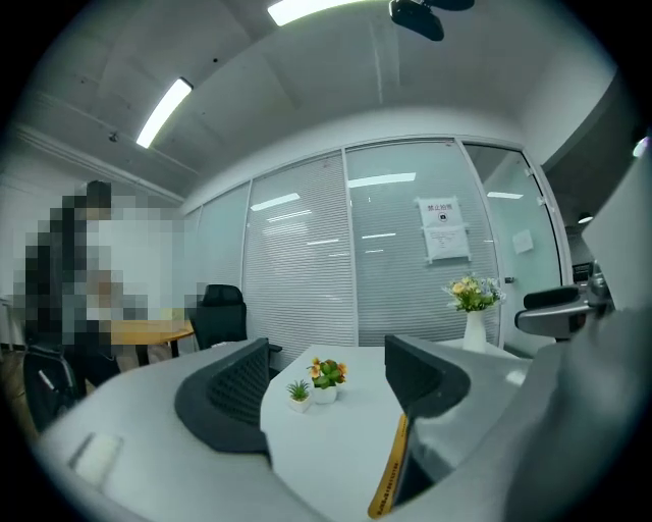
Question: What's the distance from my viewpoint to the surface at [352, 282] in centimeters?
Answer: 106.0 centimetres

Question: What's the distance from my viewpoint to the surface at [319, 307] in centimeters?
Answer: 111.3 centimetres

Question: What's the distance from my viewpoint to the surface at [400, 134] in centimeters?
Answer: 109.9 centimetres

